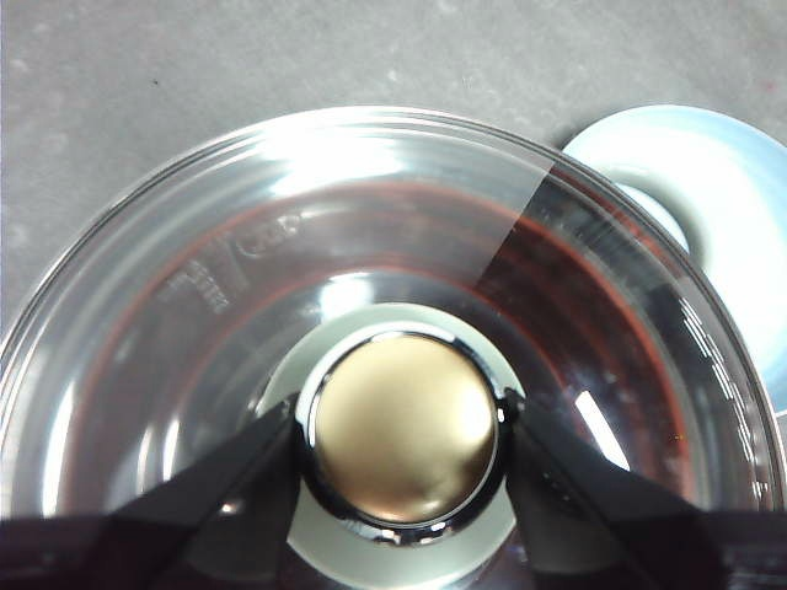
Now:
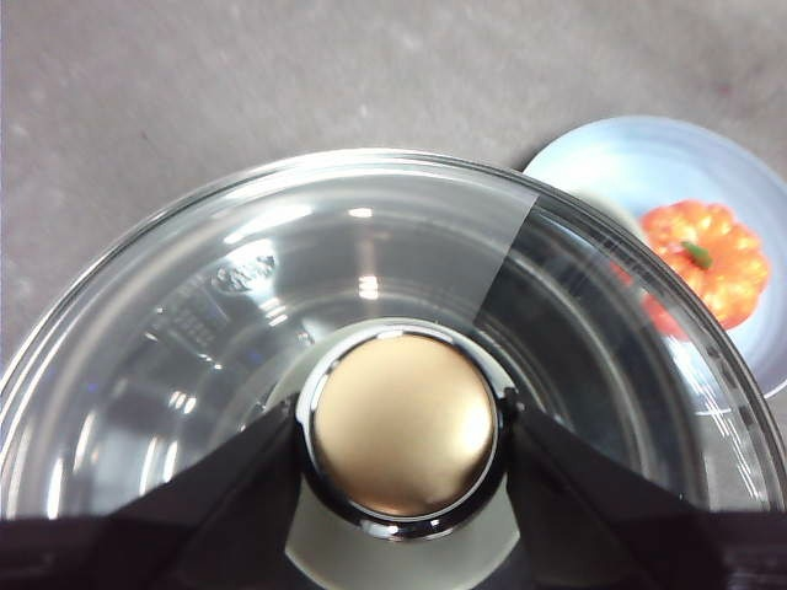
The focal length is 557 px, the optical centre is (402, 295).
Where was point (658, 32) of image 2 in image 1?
[703, 20]
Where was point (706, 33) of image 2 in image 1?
[751, 26]
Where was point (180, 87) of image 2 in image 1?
[197, 33]
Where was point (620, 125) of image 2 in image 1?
[660, 114]
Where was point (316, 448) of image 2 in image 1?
moved
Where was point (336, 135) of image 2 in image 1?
[362, 99]
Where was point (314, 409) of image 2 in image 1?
moved
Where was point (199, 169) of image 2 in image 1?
[214, 123]
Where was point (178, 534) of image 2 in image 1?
on the gripper
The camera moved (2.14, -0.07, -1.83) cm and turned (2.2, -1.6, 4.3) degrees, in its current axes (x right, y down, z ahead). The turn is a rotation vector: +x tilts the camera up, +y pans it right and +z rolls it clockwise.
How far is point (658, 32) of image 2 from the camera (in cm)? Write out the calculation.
In image 1: (703, 20)
Lens distortion: small
Without the rotation = (703, 20) rotated by (-2.2, 1.6, -4.3) degrees = (697, 20)
Disparity in x = 697 - 658 = 39 px
Pixels from centre = 697 - 402 = 295 px
Depth = (focal length * move right - pixels from centre * move ahead) / disparity = (557 * 2.14 - 295 * (-1.83)) / 39 = (1191.98 - (-539.85)) / 39 = 1731.83 / 39 = 44.4 cm
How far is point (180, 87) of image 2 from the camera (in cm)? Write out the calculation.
In image 1: (197, 33)
Lens distortion: small
Without the rotation = (197, 33) rotated by (-2.2, 1.6, -4.3) degrees = (200, 76)
Disparity in x = 200 - 180 = 20 px
Pixels from centre = 200 - 402 = -202 px
Depth = (focal length * move right - pixels from centre * move ahead) / disparity = (557 * 2.14 - (-202) * (-1.83)) / 20 = (1191.98 - 369.66) / 20 = 822.32 / 20 = 41.1 cm
